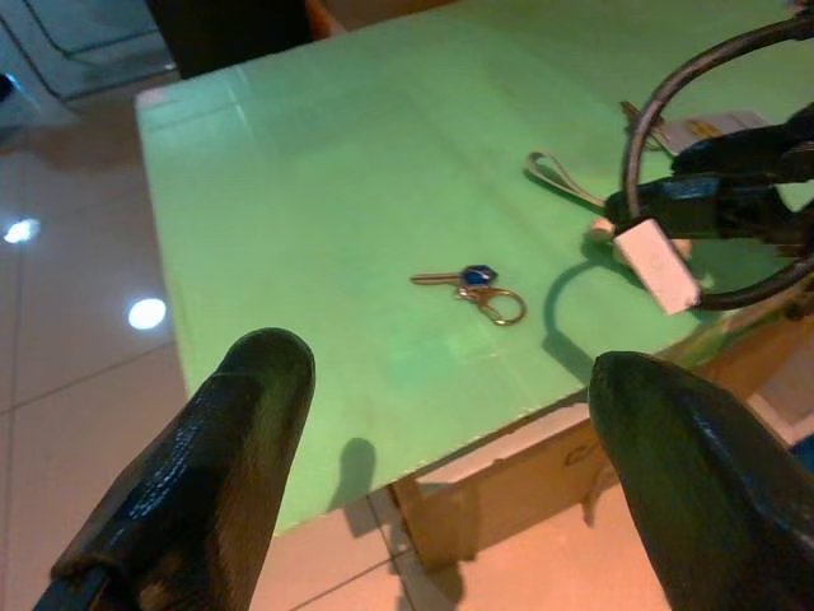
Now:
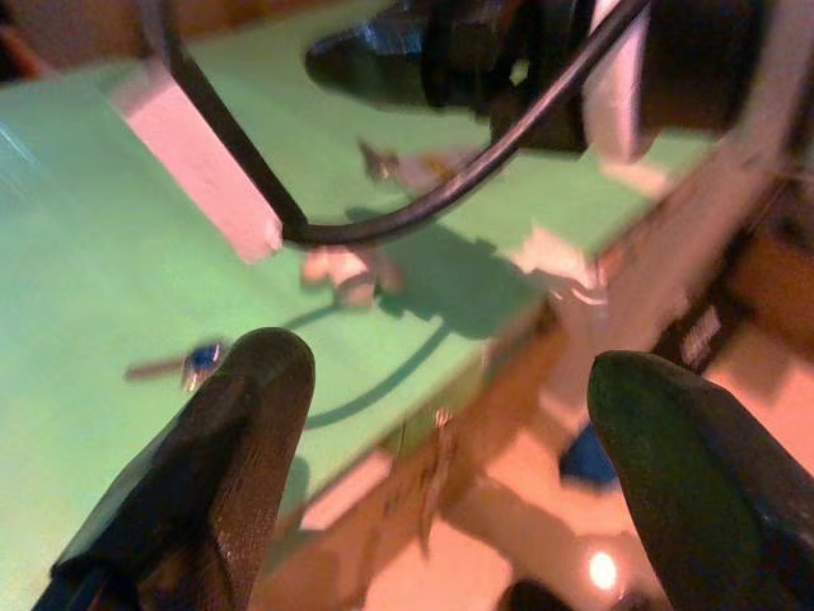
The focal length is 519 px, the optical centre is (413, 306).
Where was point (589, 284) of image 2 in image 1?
out of view
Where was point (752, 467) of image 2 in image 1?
on the gripper
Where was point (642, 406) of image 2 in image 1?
on the gripper
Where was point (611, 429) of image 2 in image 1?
on the gripper
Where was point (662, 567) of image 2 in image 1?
on the gripper
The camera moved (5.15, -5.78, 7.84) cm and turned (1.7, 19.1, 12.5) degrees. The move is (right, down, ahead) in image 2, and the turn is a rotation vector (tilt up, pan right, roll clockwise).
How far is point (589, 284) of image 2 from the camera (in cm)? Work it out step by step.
Same point in image 1: out of view, so can't triangulate
Estimated depth ≈ 27.6 cm
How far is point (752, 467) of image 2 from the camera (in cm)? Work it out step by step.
Same point in image 1: it moves with the camera, so can't triangulate
Estimated depth ≈ 6.3 cm
